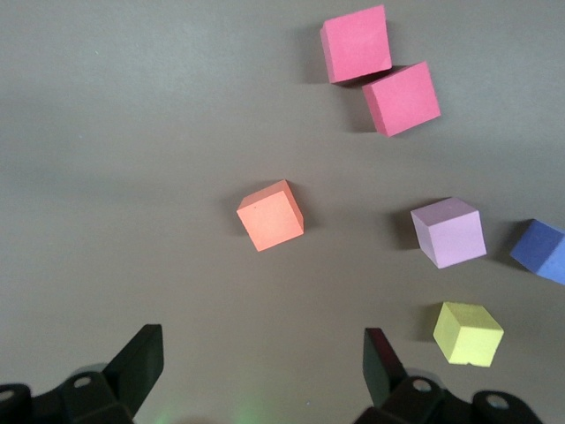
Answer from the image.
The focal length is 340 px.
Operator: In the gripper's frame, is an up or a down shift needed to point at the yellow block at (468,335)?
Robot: Down.
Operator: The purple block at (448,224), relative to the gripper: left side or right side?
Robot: Right.
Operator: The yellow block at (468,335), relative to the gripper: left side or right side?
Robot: Right.
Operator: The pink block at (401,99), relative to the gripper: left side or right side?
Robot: Right.
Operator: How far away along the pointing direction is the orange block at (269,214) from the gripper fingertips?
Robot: Roughly 24.8 centimetres.
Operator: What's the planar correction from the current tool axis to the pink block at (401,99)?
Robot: 13.3 centimetres to the right, 16.8 centimetres up.
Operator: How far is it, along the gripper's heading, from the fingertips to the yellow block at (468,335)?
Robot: Roughly 28.6 centimetres.
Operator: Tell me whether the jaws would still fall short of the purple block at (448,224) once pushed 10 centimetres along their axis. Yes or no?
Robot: Yes.
